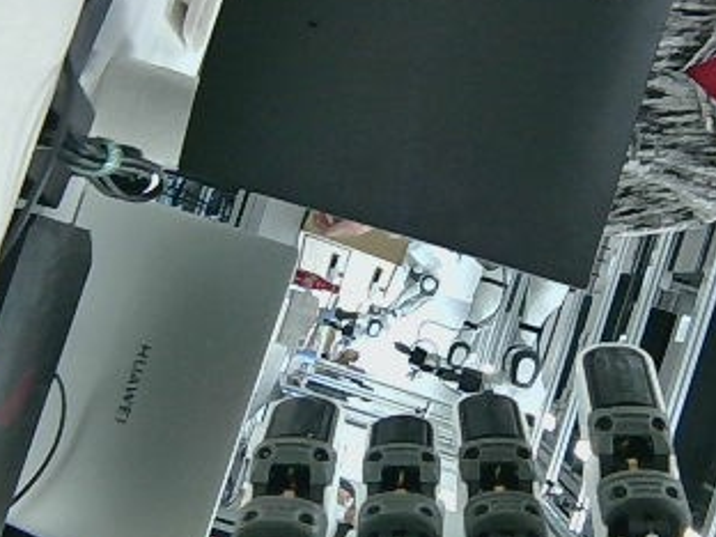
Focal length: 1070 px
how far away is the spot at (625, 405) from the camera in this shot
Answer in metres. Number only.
0.217
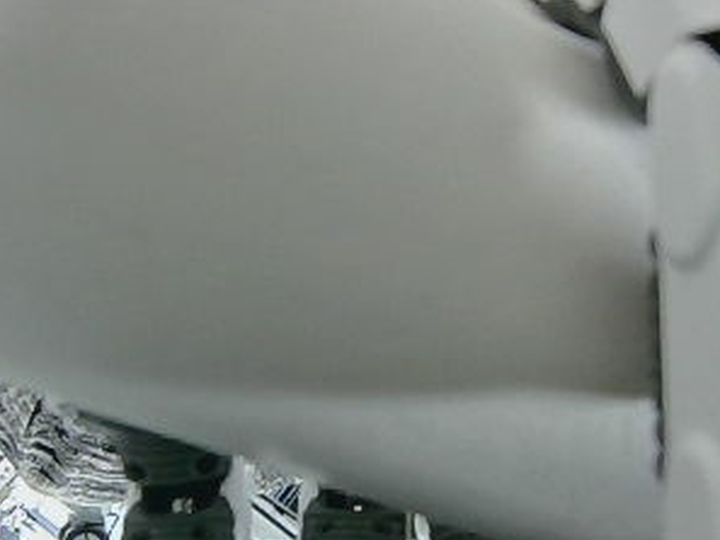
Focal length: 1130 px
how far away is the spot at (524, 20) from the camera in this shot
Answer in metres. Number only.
0.109
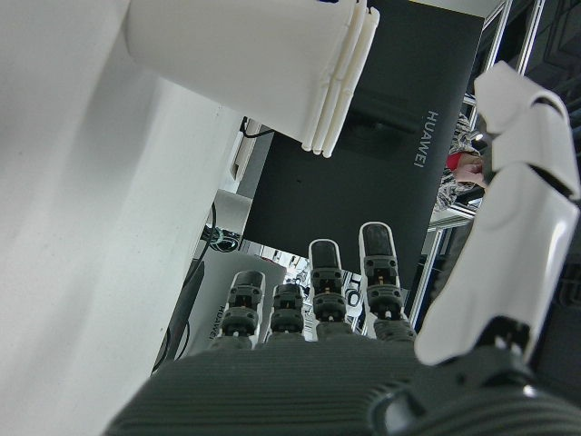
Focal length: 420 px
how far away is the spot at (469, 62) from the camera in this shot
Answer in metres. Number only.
0.771
